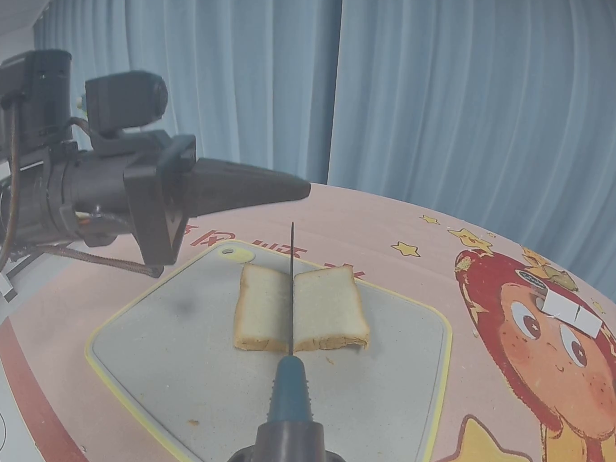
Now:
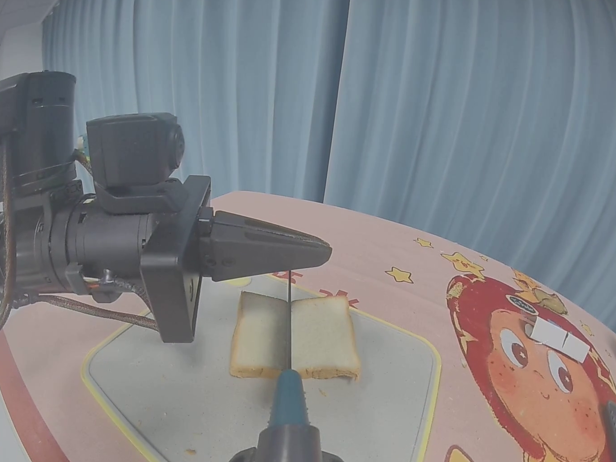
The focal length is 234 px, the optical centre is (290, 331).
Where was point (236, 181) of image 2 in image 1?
hidden
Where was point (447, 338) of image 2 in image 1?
[457, 309]
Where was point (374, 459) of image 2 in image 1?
[386, 427]
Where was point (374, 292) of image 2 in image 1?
[380, 265]
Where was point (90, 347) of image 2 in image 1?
[94, 327]
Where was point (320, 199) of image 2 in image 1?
[324, 181]
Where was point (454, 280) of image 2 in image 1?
[462, 254]
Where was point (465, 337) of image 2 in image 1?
[475, 308]
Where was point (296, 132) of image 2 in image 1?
[296, 117]
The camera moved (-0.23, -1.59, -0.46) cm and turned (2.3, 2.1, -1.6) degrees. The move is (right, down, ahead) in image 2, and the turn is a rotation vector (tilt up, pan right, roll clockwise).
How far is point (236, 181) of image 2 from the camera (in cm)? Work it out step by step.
Match in image 1: hidden, so can't triangulate
Depth by eye ≈ 101.5 cm
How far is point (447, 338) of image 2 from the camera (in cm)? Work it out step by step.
Match in image 1: (457, 309)
Lens distortion: too large to triangulate
Depth by eye ≈ 20.6 cm
